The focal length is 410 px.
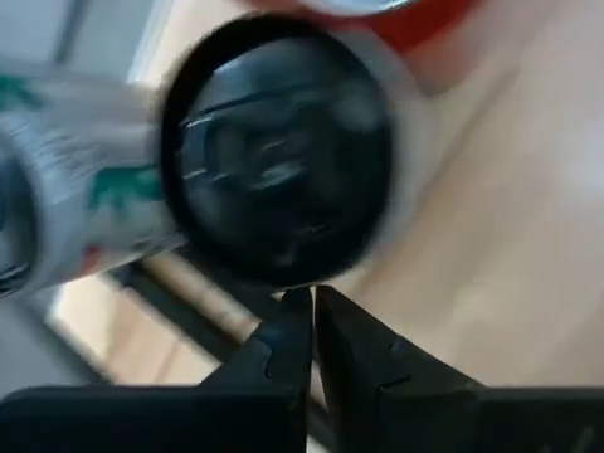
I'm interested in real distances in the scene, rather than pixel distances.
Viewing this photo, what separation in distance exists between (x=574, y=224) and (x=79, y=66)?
1569 millimetres

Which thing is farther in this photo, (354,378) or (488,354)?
(488,354)

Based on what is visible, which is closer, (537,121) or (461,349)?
(537,121)

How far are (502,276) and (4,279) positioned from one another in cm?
25.4

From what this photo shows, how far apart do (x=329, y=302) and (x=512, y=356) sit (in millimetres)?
220

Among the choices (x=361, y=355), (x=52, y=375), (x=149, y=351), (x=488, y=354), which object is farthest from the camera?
(x=52, y=375)

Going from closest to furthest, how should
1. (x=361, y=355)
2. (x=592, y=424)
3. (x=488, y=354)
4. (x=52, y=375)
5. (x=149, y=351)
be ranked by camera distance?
(x=592, y=424), (x=361, y=355), (x=488, y=354), (x=149, y=351), (x=52, y=375)

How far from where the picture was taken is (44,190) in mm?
106

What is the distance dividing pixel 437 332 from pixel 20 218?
247 mm

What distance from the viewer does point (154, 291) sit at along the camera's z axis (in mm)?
328

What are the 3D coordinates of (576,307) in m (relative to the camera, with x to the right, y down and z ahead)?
(0.159, 0.047, 0.246)

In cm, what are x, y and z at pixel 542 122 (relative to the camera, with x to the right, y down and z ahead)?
(13.5, -5.8, 23.7)

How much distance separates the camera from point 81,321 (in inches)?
15.22

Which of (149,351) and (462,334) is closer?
(462,334)

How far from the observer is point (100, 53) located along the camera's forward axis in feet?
4.379

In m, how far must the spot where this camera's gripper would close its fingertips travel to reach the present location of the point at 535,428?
0.075

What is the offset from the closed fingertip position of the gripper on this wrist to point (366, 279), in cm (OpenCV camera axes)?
(4.1, 1.7, 17.6)

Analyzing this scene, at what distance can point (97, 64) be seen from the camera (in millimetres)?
1347

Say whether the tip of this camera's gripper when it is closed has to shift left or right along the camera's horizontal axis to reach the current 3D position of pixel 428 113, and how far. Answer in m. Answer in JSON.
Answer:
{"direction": "right", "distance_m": 0.062}

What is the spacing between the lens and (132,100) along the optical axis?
20.8cm

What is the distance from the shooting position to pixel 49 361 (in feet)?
5.561

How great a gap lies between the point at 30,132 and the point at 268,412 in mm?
114

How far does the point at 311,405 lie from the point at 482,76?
0.782 ft

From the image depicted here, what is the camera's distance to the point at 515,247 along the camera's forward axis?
251mm

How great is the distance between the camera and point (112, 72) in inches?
52.35

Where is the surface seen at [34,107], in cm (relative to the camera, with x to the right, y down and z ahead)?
(-10.4, -4.6, 15.1)

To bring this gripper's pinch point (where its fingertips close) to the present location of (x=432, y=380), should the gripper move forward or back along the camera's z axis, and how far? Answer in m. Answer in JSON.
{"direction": "back", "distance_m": 0.050}
